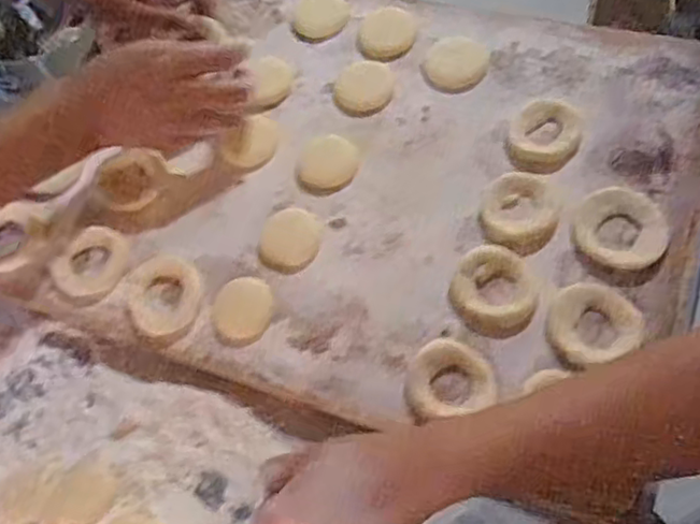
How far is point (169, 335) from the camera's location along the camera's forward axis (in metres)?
0.579

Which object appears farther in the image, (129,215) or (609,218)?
(129,215)

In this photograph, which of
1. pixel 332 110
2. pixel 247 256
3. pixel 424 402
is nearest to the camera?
pixel 424 402

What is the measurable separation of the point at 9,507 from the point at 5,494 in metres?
0.012

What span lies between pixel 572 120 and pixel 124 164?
1.316 ft

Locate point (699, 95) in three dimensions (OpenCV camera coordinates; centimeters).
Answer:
(30.7, -14.7, 62.6)

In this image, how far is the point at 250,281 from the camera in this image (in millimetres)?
592

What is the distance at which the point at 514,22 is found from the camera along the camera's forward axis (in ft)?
2.314

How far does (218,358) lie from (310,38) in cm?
34.4

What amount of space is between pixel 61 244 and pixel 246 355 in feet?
0.667

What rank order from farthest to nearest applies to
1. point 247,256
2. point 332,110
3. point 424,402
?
point 332,110
point 247,256
point 424,402

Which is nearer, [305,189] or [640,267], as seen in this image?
[640,267]

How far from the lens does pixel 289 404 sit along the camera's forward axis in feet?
1.795

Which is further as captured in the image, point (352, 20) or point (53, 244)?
point (352, 20)

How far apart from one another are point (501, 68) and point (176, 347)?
0.393 meters

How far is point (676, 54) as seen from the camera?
25.82 inches

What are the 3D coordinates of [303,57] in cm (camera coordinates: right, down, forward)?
(-4.5, -20.1, 69.9)

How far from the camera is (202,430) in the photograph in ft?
1.855

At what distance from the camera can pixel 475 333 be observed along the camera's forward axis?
1.784 ft

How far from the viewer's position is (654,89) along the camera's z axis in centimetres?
64.0

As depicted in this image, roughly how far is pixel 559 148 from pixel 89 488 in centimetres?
47.0

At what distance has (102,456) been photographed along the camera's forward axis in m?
0.560

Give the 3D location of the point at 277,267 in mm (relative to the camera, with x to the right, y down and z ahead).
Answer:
(-60, 5, 595)
